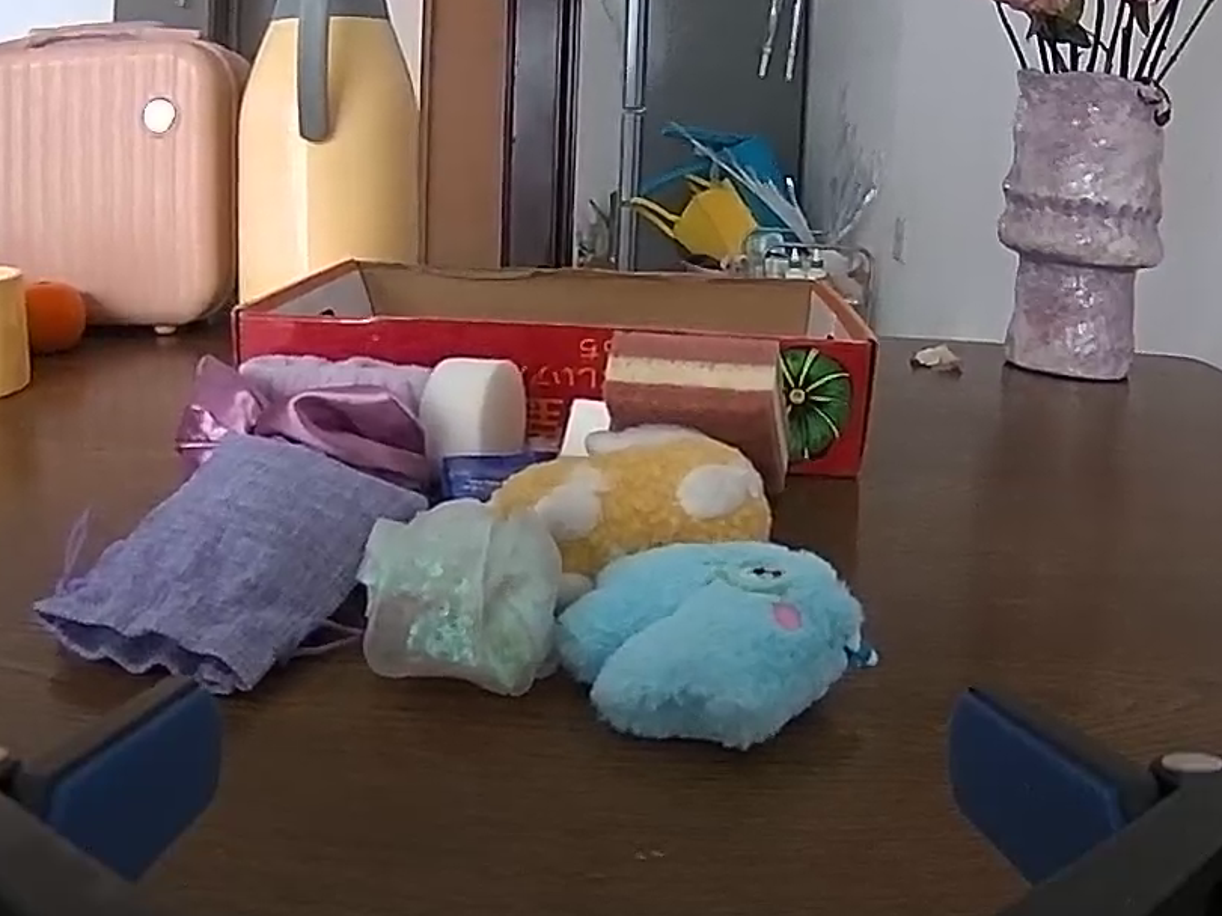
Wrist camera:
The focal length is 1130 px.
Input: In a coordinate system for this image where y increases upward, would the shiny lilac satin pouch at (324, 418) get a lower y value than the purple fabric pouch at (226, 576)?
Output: no
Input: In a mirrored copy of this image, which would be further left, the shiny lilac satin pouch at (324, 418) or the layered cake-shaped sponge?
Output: the layered cake-shaped sponge
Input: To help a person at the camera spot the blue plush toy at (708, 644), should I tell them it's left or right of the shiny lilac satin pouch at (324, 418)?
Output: right
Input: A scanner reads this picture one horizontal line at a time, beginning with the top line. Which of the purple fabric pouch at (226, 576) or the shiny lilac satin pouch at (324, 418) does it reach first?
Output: the shiny lilac satin pouch
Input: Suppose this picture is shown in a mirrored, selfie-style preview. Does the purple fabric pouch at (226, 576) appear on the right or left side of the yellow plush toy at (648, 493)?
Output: right
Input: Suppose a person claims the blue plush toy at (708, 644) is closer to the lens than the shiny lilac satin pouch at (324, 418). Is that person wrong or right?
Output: right
